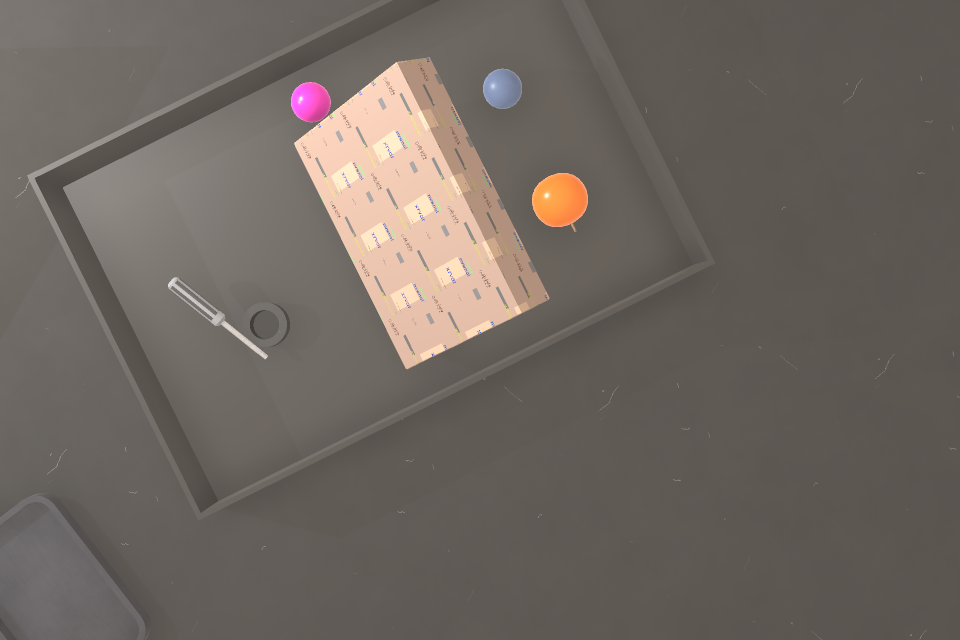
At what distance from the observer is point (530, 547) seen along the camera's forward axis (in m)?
1.137

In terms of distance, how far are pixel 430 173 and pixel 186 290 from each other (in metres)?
0.301

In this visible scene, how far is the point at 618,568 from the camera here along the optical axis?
1.137 meters

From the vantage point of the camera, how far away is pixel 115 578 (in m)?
1.125

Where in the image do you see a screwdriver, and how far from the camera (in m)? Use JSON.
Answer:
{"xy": [207, 310], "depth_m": 1.095}

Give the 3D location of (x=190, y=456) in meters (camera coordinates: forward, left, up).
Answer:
(1.115, 0.316, -0.149)

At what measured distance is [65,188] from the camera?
1134mm

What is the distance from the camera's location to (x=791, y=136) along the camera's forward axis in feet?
3.738

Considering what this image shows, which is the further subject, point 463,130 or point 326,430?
point 326,430

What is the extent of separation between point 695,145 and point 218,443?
2.051ft

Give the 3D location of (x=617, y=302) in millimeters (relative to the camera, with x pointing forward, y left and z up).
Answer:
(1132, -152, 19)

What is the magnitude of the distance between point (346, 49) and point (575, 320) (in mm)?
394

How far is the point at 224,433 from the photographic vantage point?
113.3cm

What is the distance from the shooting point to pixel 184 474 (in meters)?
1.069

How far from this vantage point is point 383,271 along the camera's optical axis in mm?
1073

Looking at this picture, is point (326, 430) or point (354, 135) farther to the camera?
point (326, 430)

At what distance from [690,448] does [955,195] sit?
40.8 centimetres
